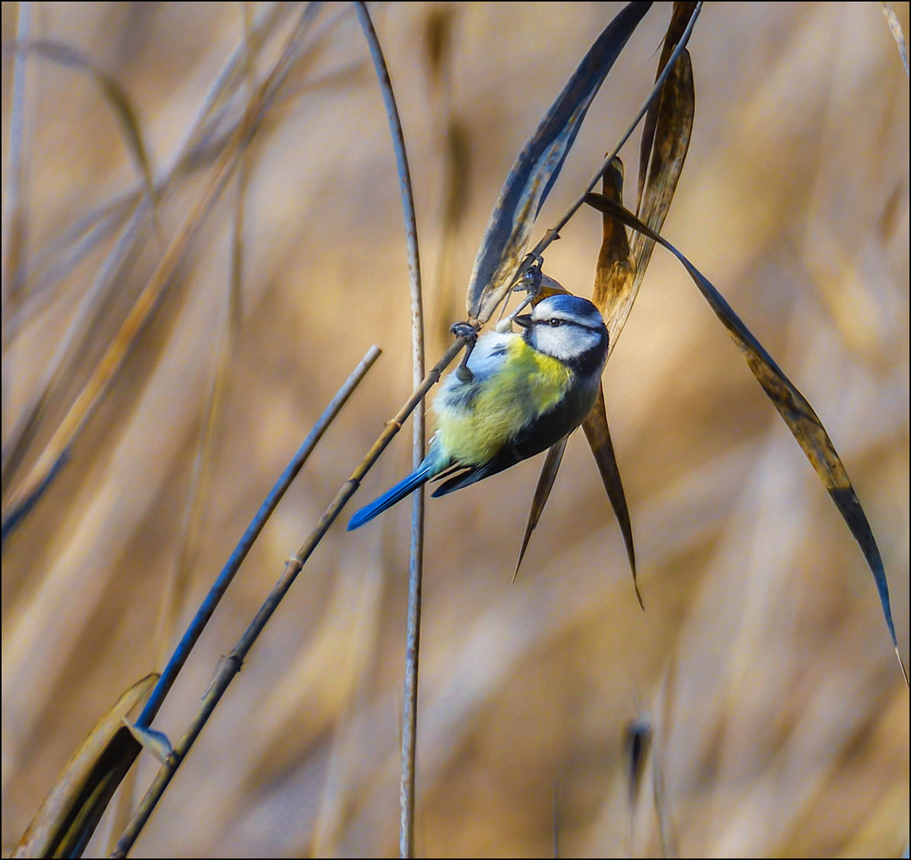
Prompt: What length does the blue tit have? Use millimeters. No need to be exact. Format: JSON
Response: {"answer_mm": 125}

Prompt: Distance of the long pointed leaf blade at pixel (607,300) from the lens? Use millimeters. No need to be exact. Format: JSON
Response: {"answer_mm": 341}

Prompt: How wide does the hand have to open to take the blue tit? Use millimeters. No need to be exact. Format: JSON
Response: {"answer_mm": 46}

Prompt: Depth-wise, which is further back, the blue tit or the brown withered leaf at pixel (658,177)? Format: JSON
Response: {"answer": "blue tit"}

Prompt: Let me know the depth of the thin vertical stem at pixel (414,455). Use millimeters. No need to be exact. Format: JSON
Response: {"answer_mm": 359}

